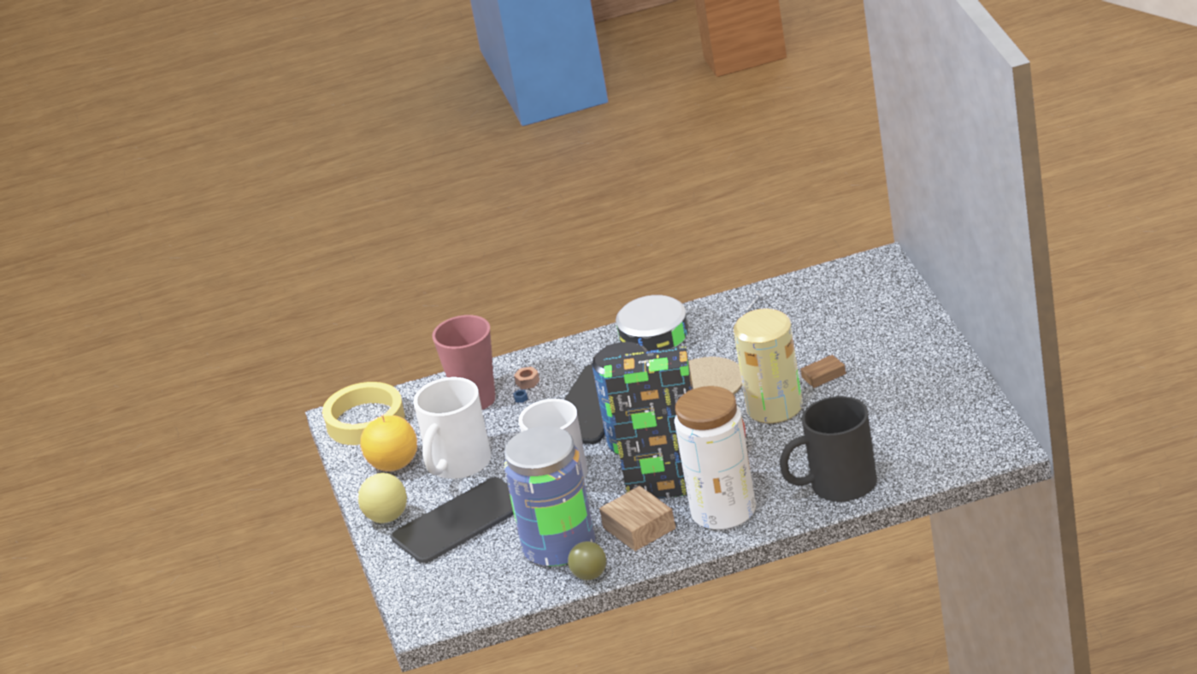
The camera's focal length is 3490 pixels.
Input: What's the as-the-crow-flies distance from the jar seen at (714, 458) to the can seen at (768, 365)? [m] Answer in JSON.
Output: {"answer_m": 0.20}
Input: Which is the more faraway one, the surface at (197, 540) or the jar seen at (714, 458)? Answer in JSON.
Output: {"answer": "surface at (197, 540)"}
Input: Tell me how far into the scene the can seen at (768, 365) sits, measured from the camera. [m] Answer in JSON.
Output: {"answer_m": 4.01}
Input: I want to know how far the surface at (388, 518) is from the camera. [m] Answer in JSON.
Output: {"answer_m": 3.99}
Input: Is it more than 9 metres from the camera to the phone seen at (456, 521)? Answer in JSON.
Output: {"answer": false}
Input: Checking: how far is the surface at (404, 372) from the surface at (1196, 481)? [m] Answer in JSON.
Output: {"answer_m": 1.35}
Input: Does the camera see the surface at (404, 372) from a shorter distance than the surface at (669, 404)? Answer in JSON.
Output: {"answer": false}
